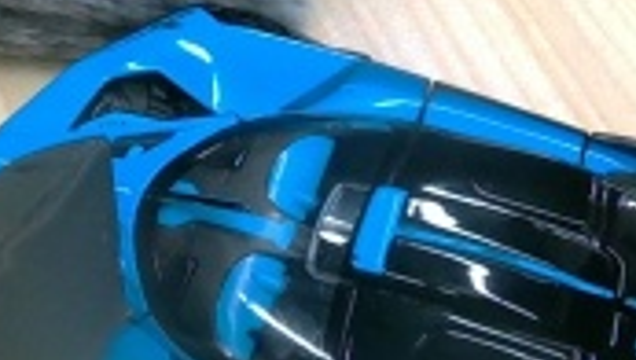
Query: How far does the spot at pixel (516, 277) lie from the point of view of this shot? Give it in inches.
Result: 4
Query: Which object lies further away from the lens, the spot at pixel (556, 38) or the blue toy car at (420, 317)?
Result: spot at pixel (556, 38)
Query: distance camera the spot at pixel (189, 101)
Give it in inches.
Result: 5
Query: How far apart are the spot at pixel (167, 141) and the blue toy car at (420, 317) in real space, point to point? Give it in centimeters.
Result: 5
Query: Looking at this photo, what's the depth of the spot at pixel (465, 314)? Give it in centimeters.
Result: 9
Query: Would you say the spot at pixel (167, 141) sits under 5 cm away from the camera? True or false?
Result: false
